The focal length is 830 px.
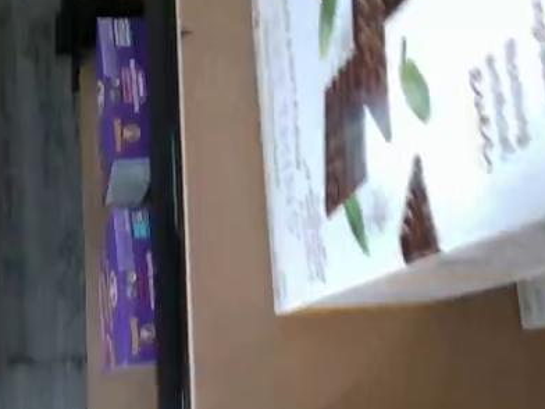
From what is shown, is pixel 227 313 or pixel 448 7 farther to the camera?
pixel 227 313

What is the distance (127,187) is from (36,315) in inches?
8.67

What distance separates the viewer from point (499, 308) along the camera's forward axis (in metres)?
0.31

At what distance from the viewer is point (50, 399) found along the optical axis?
37.38 inches

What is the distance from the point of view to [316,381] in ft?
0.94

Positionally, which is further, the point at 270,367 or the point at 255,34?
the point at 255,34

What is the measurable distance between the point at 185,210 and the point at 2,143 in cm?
76.6

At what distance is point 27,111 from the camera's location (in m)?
1.02

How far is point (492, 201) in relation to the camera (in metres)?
0.15

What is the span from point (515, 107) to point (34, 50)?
3.190 ft

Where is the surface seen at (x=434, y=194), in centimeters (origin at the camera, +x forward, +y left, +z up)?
(16.8, -3.2, 0.2)

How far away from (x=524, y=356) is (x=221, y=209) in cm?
12.3

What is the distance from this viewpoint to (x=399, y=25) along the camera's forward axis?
0.593 feet

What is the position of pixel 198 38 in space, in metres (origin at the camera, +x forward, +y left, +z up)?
(0.306, 0.027, 0.061)

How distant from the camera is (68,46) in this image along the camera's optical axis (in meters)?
1.01

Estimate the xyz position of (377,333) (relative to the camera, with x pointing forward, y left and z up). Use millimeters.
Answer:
(296, -37, -45)

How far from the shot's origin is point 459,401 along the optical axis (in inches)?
11.70

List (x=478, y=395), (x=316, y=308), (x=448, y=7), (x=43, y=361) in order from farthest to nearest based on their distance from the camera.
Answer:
(x=43, y=361) → (x=478, y=395) → (x=316, y=308) → (x=448, y=7)

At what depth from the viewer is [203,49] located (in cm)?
30.5

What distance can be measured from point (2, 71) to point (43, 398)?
0.39m

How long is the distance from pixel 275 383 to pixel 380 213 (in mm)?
110

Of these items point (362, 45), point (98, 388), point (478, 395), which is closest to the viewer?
point (362, 45)

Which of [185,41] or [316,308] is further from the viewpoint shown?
[185,41]
